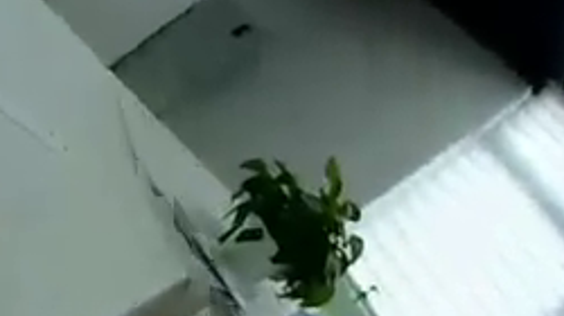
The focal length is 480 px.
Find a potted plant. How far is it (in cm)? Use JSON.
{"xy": [305, 224], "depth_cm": 109.4}
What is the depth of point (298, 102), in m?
3.236
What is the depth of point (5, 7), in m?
0.727
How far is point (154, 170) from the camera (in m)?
1.062
